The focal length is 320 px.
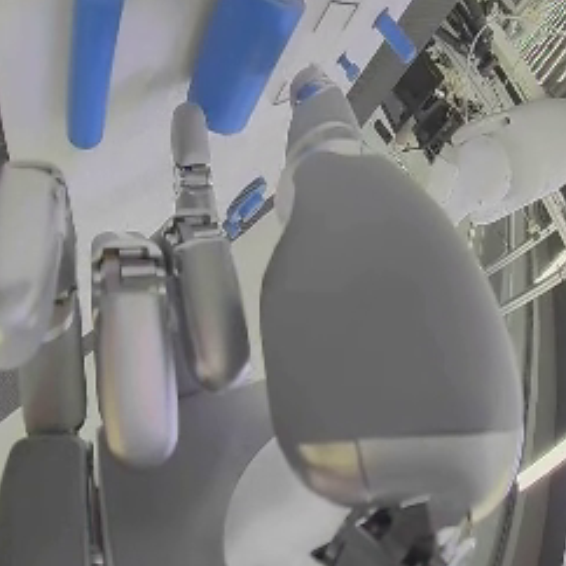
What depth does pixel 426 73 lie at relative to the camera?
5.023ft

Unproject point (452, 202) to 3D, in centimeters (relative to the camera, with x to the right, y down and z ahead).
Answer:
(22.7, -7.7, 38.2)

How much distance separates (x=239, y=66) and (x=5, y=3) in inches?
3.44

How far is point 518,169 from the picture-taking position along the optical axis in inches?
13.96

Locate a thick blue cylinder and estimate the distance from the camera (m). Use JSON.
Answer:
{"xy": [246, 38], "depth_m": 0.103}

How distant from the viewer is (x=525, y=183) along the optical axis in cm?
35.8

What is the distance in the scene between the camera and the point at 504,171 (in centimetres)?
34.9

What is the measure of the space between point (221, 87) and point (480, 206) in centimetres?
38.5

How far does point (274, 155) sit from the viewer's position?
0.333 m

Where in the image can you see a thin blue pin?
(94,59)

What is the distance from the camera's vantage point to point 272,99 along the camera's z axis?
218 millimetres

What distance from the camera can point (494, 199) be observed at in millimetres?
363

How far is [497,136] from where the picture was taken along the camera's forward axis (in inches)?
14.12

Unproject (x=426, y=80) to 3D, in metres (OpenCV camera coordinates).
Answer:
(0.849, -0.885, 1.543)
